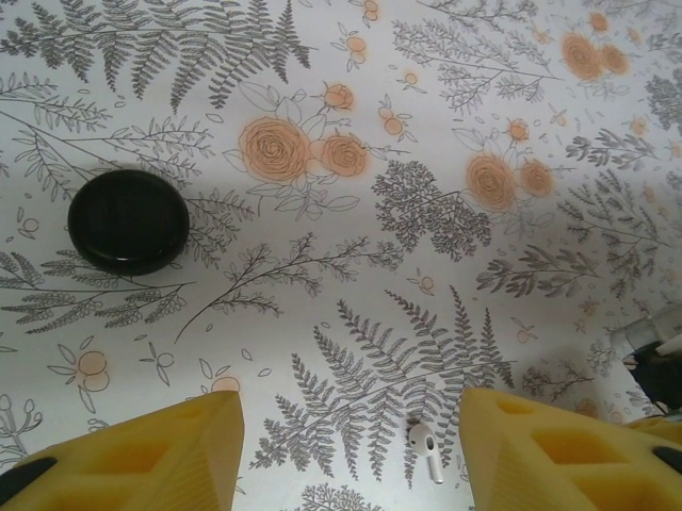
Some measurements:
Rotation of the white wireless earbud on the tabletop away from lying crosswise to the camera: 55°
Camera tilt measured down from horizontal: 66°
